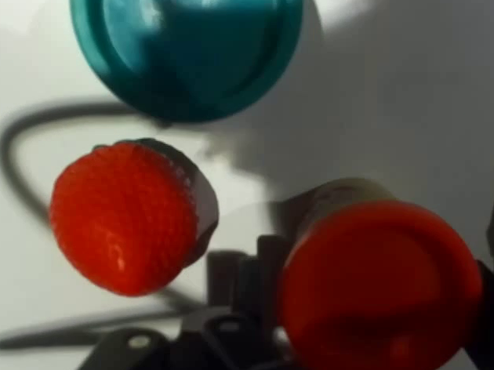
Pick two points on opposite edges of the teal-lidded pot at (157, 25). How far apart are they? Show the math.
Actual size: about 5.0 cm
Edge pixels: (74, 25), (300, 25)
Size in pixels = 300 - 74 = 226 px
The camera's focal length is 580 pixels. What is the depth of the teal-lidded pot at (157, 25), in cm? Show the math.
Distance = focal length * actual size / size in pixels = 580 * 5.0 / 226 = 12.8 cm
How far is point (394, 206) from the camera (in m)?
0.141
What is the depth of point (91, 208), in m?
0.156
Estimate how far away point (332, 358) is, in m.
0.146
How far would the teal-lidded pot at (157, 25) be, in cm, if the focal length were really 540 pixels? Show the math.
Distance = focal length * actual size / size in pixels = 540 * 5.0 / 226 = 11.9 cm
